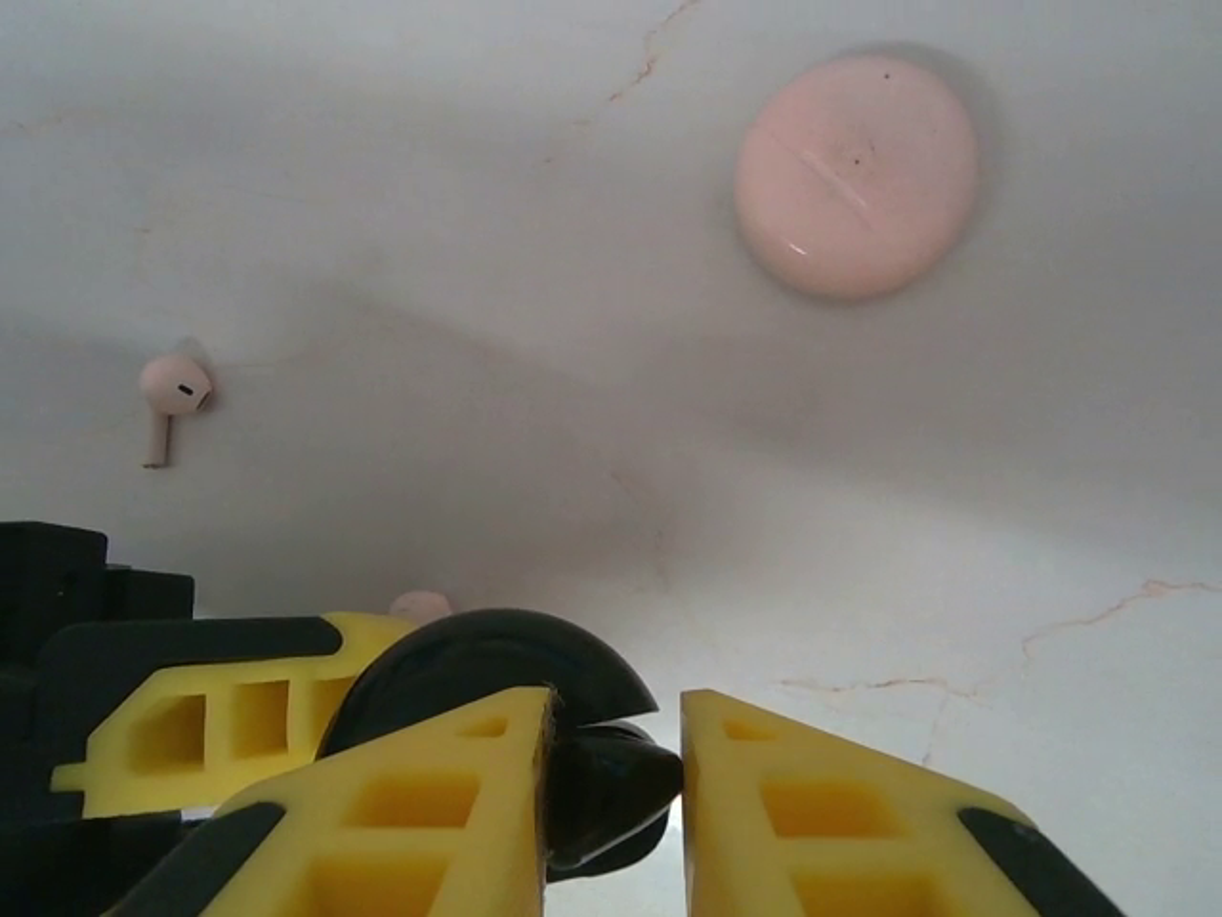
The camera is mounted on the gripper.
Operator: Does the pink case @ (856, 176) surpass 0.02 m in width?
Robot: yes
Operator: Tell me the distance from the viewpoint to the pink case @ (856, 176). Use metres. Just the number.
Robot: 0.150
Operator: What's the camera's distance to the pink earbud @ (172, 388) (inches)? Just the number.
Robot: 7.8
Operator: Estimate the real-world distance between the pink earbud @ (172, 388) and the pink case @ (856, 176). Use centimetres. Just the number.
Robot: 17.7
